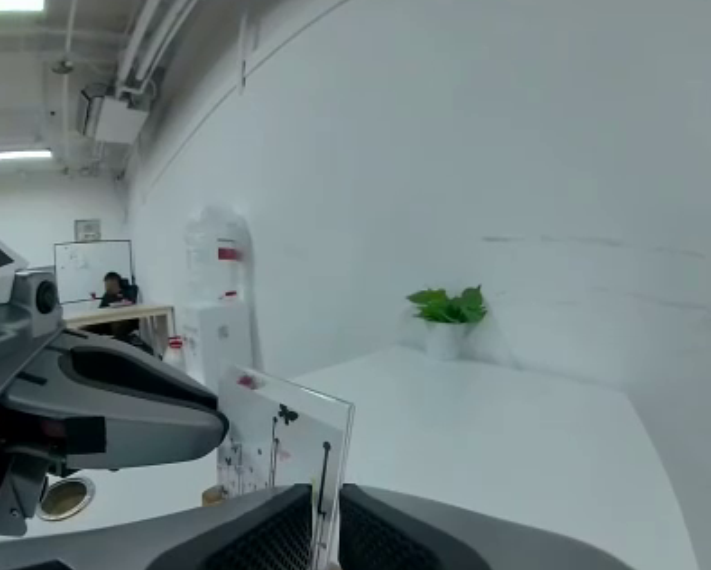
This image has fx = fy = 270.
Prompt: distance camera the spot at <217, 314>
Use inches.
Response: Looks like 46.6 in.

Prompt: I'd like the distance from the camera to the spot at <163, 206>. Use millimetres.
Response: 2387 mm from the camera.

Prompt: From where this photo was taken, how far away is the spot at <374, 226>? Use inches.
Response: 33.4 in, roughly.

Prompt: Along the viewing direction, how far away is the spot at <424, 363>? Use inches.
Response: Approximately 24.3 in.

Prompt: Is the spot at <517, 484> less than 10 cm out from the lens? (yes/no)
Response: no

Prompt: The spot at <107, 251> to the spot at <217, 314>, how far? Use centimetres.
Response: Somewhere around 399.0 cm.

